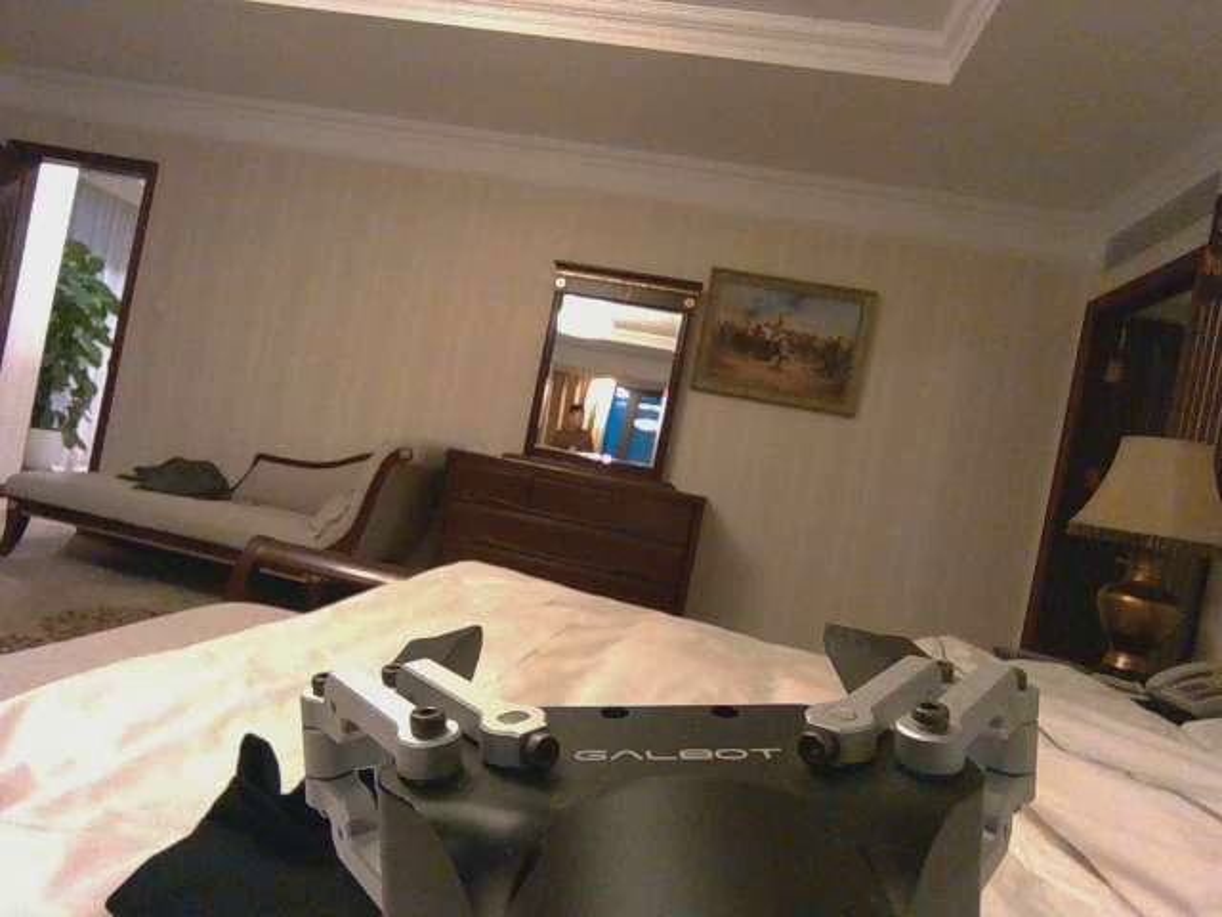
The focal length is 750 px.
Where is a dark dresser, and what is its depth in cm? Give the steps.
Position in the image: (596, 533)
Edge pixels: (446, 500), (694, 554)
Size in the image = √((694 - 446)² + (554 - 500)²) = 254 px
Physical size ≈ 108.5 cm
Distance = focal length × physical size / size in the image = 750 × 108.5 / 254 = 320.4 cm
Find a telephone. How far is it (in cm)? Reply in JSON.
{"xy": [1190, 686], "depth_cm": 186.0}
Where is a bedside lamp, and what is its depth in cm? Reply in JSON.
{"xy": [1156, 505], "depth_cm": 206.5}
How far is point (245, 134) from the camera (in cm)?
387.6
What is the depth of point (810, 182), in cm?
353.5
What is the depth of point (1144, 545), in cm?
210.0
